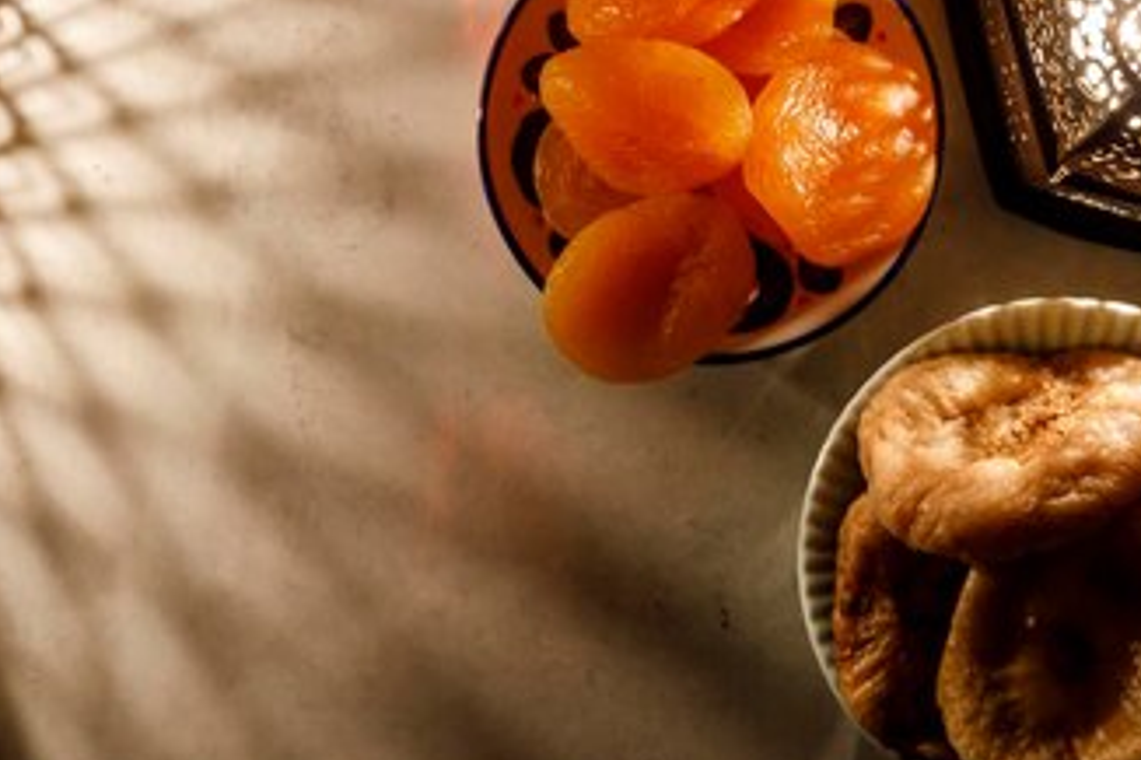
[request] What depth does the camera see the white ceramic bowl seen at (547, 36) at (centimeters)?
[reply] 55.4cm, roughly.
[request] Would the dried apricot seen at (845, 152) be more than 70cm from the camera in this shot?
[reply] no
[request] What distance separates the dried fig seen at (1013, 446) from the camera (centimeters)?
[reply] It's about 50.7cm away.
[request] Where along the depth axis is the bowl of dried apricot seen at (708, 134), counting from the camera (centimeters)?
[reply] It's 52.5cm away.
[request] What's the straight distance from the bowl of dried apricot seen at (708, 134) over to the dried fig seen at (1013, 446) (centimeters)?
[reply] Looks like 7.2cm.
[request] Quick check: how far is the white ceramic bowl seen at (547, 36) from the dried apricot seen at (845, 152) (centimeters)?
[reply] Close to 6.5cm.
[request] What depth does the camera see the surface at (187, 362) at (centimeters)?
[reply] I'd say 58.0cm.
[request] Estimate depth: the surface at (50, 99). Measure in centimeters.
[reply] It's roughly 58.7cm from the lens.
